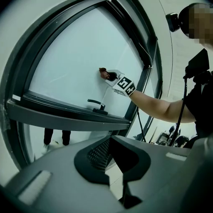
Prompt: Give the depth of the handle near [101, 106] relative to the camera. No need to be exact.
Response: 40 cm

Prompt: Give the depth of point [67, 99] relative to the camera. No need to be exact.
Response: 30 cm

Prompt: Give the depth of point [92, 50] relative to the camera. No need to be exact.
Response: 28 cm

Prompt: Give the depth of point [112, 106] relative to the camera. No need to be exact.
Response: 53 cm

Prompt: Give the depth of point [154, 90] relative to the camera. No need to be exact.
Response: 163 cm

Prompt: Give the depth of point [164, 128] relative to the camera. No need to be exact.
Response: 230 cm

